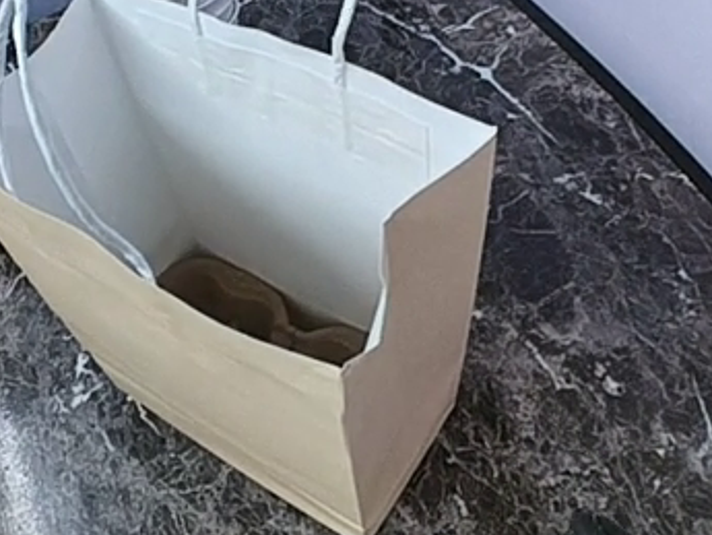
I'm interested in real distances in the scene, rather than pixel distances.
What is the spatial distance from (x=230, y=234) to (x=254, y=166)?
82 mm

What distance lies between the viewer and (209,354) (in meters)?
0.27

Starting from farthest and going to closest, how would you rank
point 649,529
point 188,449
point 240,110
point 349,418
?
1. point 188,449
2. point 649,529
3. point 240,110
4. point 349,418

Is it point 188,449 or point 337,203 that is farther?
point 188,449

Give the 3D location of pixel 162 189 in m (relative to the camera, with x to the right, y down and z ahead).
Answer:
(-0.114, -0.046, 0.404)

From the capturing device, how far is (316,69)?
270mm

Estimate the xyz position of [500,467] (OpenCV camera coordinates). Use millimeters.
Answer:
(94, 129, 440)

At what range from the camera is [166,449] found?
46.0 centimetres

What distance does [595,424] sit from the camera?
450 mm

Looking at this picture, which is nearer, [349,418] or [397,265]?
[397,265]

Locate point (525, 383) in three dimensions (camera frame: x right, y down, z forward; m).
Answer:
(0.115, 0.079, 0.470)

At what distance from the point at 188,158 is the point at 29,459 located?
10.14 inches

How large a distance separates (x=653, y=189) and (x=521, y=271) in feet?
0.47

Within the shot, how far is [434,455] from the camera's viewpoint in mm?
447

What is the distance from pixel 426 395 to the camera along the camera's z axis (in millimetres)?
338

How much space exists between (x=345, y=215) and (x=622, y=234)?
0.28 m

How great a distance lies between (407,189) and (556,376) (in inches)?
9.36

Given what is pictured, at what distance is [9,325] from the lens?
51.6 centimetres

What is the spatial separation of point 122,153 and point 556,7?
0.49 meters

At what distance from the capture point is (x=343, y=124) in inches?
11.21

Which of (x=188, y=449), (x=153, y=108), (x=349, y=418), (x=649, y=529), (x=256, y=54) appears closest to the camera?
(x=349, y=418)

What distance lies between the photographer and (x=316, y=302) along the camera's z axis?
16.64 inches
